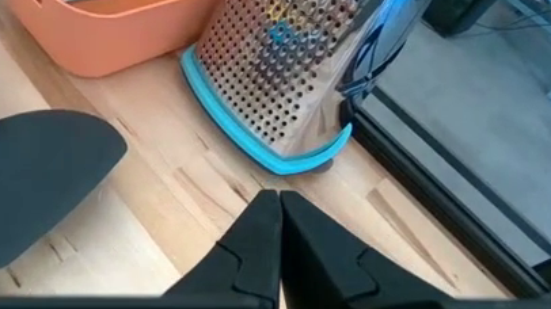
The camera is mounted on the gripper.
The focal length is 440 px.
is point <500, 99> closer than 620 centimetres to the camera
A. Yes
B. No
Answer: A. Yes
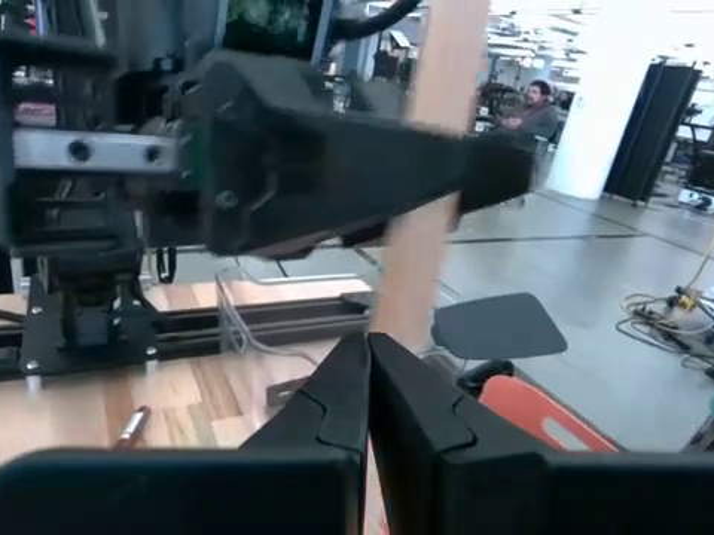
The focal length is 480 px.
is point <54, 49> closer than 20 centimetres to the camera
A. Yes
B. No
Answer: A. Yes
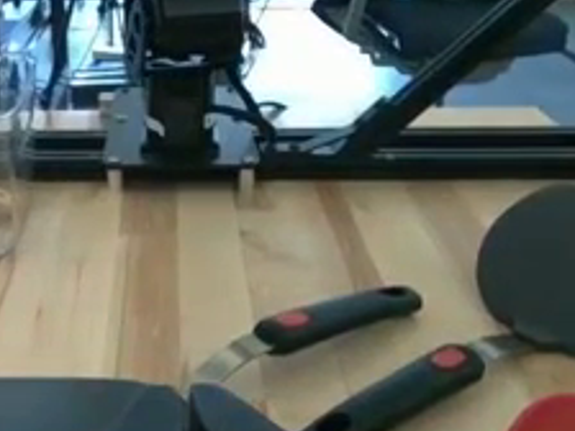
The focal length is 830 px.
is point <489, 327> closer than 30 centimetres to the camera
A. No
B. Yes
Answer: A. No
